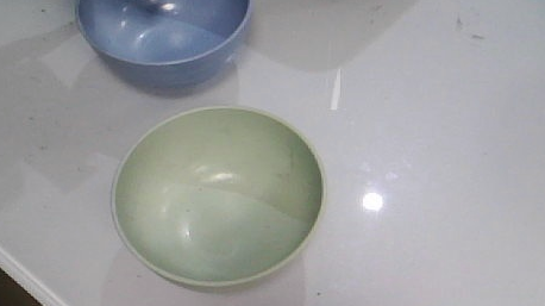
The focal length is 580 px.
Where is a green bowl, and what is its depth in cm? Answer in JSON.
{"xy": [219, 189], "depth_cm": 41.2}
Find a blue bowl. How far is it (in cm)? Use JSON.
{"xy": [168, 37], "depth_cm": 51.3}
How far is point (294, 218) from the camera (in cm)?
39.2
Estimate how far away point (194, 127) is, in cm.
39.8
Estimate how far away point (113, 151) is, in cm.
45.0
